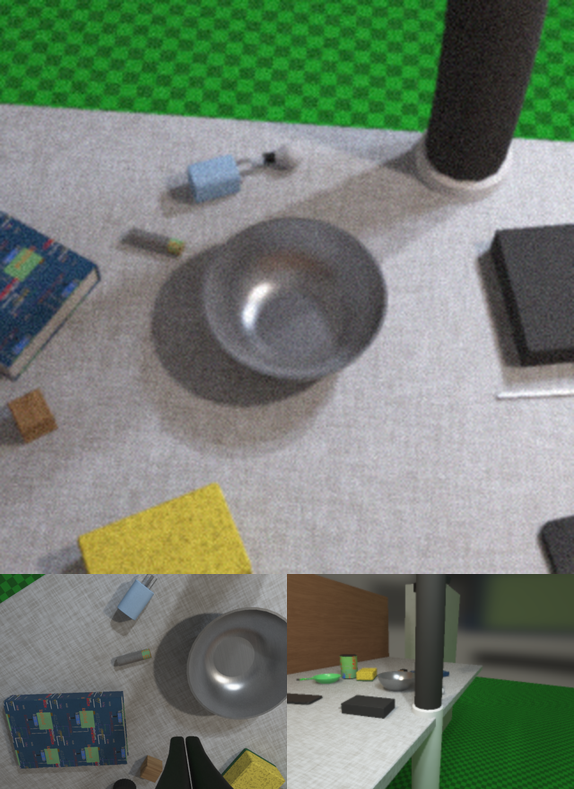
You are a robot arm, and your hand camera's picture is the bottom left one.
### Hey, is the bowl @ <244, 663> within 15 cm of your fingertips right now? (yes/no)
No.

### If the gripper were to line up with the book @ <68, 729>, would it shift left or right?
Left for the book @ <68, 729>.

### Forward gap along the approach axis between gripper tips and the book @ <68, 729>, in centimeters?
Something like 25.8 cm.

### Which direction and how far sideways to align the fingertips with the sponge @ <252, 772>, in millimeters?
My estimate is 141 mm right.

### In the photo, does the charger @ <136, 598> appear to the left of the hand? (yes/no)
Yes.

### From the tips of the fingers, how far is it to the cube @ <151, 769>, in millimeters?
Close to 350 mm.

